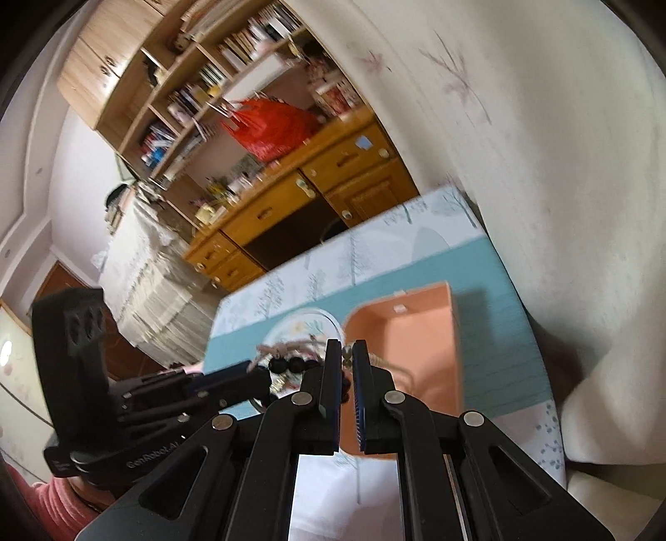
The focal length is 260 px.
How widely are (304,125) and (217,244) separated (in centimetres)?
75.8

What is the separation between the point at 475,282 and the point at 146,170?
5.834 ft

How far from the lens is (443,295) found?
0.286m

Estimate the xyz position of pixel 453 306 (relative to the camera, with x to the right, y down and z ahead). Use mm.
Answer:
(128, 23, 273)

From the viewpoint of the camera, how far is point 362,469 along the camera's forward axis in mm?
243

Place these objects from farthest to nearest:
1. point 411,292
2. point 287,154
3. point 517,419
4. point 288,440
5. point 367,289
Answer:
point 287,154
point 367,289
point 411,292
point 517,419
point 288,440

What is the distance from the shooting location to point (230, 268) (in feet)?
4.495

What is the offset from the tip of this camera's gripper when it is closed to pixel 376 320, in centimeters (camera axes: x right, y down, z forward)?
(4.5, 0.9, 20.8)

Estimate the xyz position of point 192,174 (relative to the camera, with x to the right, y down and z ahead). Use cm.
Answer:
(-105.2, -78.7, 146.3)

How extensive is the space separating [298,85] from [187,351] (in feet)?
7.083

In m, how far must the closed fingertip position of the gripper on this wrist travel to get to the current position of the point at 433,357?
0.181

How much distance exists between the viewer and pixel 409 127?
1.431ft

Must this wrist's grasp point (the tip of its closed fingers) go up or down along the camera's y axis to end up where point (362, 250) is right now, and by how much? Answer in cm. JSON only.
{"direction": "up", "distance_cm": 10.2}

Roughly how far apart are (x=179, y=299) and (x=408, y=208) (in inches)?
60.56

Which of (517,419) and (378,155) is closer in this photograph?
(517,419)

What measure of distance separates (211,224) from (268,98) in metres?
0.730

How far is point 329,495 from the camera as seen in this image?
0.241 metres

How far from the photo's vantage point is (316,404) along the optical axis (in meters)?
0.078

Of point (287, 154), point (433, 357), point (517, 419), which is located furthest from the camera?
point (287, 154)

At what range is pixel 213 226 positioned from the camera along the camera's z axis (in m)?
1.190

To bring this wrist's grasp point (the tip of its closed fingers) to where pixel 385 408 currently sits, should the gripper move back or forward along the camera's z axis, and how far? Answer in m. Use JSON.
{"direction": "back", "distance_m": 0.055}

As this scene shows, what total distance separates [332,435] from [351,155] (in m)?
1.004

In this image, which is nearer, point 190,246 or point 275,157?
point 275,157

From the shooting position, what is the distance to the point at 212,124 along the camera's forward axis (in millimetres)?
1084

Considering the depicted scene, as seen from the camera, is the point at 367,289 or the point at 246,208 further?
the point at 246,208

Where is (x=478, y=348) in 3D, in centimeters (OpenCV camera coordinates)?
(15.4, 7.0, 25.2)

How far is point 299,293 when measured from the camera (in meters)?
0.505
